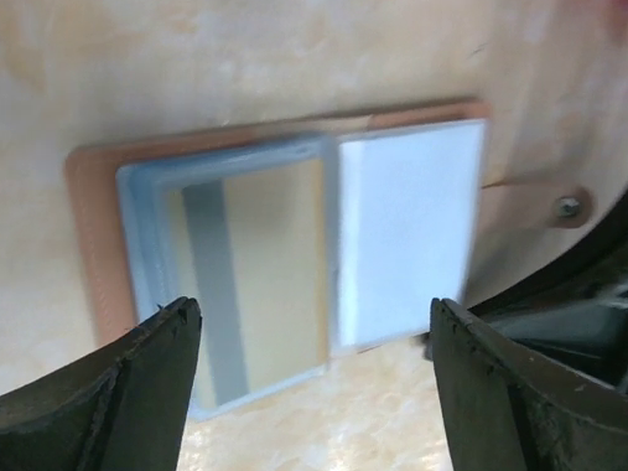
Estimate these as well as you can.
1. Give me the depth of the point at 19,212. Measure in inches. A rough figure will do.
about 6 inches
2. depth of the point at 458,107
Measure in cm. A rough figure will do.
about 22 centimeters
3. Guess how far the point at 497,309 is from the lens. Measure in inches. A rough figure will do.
about 9 inches
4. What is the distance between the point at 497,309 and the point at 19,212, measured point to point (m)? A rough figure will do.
about 0.19 meters
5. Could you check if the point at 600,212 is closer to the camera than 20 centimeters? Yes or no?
no
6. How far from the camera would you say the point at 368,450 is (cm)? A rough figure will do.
about 27 centimeters
